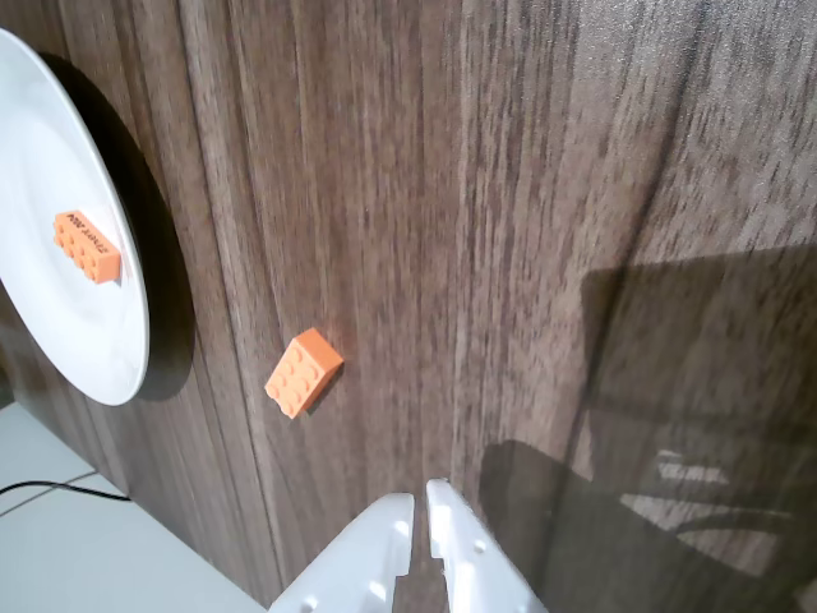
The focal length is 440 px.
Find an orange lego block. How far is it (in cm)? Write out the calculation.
Pixel: (308, 364)
Endpoints: (281, 357), (322, 388)
Size in the image = sqrt((322 - 281)^2 + (388 - 357)^2) = 51 px
True size: about 1.9 cm
Depth = focal length * true size / size in the image = 440 * 1.9 / 51 = 16.4 cm
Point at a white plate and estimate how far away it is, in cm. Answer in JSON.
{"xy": [89, 326], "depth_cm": 27.2}
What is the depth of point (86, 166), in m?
0.204
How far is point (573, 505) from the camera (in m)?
0.126
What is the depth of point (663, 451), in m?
0.106
